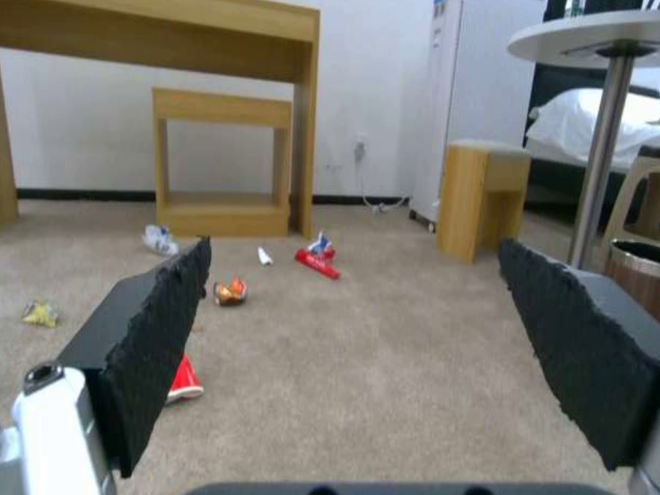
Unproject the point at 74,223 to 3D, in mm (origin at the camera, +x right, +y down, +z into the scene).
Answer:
(-1162, -81, 1575)

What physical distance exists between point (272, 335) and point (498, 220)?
133.8 cm

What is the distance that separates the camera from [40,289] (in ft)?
3.439

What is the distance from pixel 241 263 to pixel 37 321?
62.9 cm

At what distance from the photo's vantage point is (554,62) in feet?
4.887

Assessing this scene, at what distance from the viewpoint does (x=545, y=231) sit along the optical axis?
2.290m

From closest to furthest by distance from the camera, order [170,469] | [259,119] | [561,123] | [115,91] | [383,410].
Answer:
[170,469]
[383,410]
[259,119]
[115,91]
[561,123]

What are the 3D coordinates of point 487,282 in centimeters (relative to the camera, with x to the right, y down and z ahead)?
(64.9, 10.9, 143.1)

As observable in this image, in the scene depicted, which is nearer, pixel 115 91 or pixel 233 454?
pixel 233 454

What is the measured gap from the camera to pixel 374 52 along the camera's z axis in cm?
225.0

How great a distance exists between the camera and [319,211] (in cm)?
218.8

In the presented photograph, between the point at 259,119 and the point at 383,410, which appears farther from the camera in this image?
the point at 259,119

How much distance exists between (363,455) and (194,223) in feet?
3.841

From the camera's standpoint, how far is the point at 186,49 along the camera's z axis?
1.652 metres

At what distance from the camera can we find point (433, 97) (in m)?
1.963

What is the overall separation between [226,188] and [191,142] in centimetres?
28.1

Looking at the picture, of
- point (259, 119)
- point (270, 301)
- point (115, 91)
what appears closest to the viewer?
point (270, 301)

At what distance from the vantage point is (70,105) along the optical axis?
1827 mm

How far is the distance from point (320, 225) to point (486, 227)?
2.845 ft

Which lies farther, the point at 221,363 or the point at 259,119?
the point at 259,119

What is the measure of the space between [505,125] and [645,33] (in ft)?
3.005

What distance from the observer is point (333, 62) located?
7.206 feet

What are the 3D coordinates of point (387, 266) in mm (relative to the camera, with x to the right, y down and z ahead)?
(242, 61, 1472)
